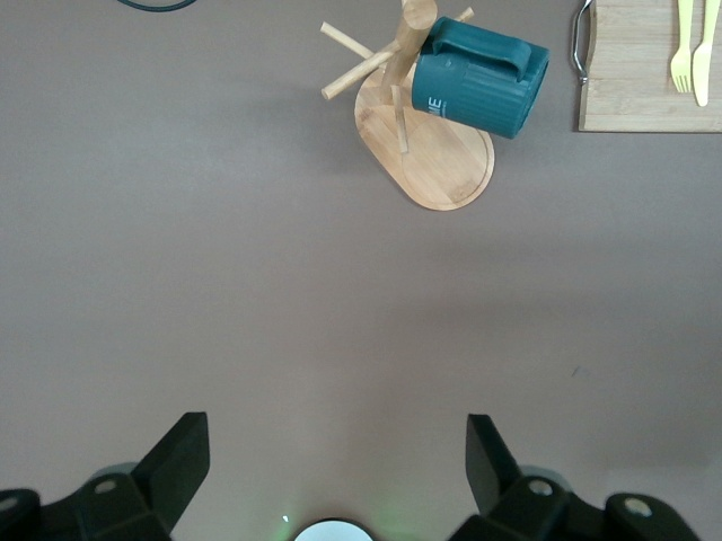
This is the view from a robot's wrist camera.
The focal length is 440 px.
how far left right up down to get on the small handle seen at x=490, y=45
I need it in centimetres. Format: JSON Positive means right and up.
=> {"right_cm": 10.7, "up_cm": 22.3}
Camera distance of the small handle seen at x=490, y=45? I need it in centimetres. Format: JSON
=> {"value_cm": 33.4}
